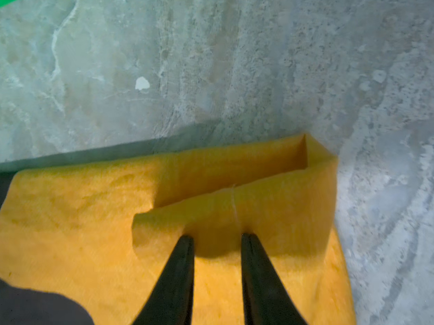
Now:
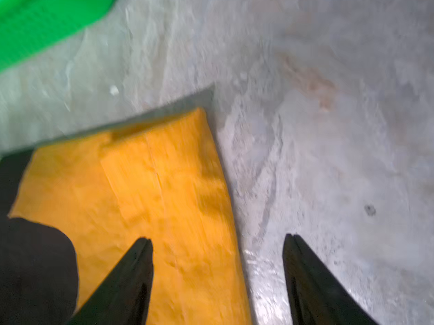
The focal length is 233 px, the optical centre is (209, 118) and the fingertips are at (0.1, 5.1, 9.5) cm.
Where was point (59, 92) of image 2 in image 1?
[42, 80]
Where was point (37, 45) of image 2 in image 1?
out of view
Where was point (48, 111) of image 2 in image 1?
[25, 111]
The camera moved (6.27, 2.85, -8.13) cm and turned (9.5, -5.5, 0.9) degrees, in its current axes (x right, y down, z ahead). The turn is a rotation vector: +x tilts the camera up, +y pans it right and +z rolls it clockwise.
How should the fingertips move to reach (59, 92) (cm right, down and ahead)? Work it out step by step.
Match in image 1: (42, 80)
Lens distortion: small
With the camera's turn undone = (42, 80) rotated by (-9.5, 5.5, -0.9) degrees = (75, 122)
Parallax in y = 122 - 92 = 30 px
Pixels from centre = 122 - 118 = 4 px
Depth = (focal length * move down - pixels from centre * move ahead) / parallax = (233 * 2.85 - 4 * (-8.13)) / 30 = (664.05 - (-32.52)) / 30 = 696.57 / 30 = 23.2 cm
Right of the camera ~ -15.0 cm
Down from the camera ~ -2.4 cm
Offset = (right, down, depth) - fingertips = (-15.0, -2.4, 23.2) - (0.1, 5.1, 9.5) = (-15.1, -7.5, 13.7) cm
Between the fingers? no
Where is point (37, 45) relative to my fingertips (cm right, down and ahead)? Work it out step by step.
Match in image 1: out of view, so can't triangulate
Depth by eye ~ 22.4 cm
Right of the camera ~ -16.7 cm
Down from the camera ~ -6.5 cm
Offset = (right, down, depth) - fingertips = (-16.7, -6.5, 22.4) - (0.1, 5.1, 9.5) = (-16.8, -11.6, 12.9) cm
Between the fingers? no
